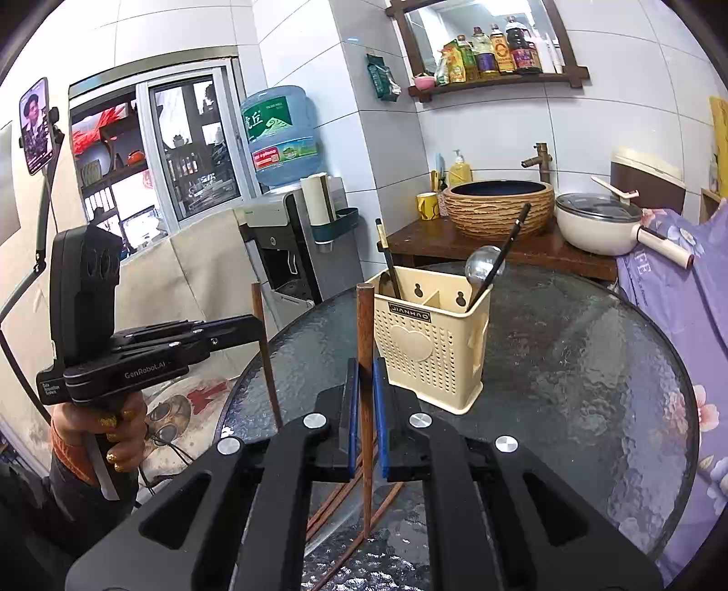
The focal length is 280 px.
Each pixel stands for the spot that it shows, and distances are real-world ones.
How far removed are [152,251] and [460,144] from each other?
1321 mm

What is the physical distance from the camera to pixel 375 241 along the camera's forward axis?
1093mm

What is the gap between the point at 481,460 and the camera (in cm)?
6.4

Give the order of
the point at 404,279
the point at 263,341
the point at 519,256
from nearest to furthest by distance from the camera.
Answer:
the point at 263,341 → the point at 404,279 → the point at 519,256

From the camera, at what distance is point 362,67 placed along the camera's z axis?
79.0 centimetres

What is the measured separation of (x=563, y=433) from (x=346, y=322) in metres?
0.443

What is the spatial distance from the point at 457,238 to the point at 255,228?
2.588 ft

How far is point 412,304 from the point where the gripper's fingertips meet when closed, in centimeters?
15.5

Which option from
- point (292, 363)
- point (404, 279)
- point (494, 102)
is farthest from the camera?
point (494, 102)

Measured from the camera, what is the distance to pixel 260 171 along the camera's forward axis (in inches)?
36.84

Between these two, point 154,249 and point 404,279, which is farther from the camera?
point 154,249

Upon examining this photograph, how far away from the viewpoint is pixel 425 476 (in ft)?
0.209

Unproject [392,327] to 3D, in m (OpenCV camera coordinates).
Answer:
(0.033, 0.039, 0.316)

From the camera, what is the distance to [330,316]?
1.978ft

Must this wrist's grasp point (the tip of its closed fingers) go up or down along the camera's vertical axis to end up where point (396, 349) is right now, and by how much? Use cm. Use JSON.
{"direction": "down", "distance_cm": 3.1}

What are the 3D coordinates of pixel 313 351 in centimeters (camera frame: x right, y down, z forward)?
(-9.2, 10.6, 50.4)

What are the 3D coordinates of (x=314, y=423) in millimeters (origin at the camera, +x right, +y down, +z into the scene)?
(-15, 39, 77)

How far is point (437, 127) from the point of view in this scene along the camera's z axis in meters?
1.057

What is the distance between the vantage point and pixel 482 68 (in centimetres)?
71.9

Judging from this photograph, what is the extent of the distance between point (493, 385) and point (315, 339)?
1.110 ft

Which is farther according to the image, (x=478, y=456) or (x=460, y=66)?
(x=460, y=66)

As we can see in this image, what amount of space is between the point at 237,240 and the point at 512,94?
1.290 m

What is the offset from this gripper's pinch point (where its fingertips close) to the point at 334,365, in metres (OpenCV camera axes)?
(-0.050, 0.084, 0.325)

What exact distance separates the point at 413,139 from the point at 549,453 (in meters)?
1.208

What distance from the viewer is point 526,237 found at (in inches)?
28.81

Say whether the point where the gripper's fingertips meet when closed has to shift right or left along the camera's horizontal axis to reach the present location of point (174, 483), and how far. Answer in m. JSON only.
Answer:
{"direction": "left", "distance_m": 0.048}
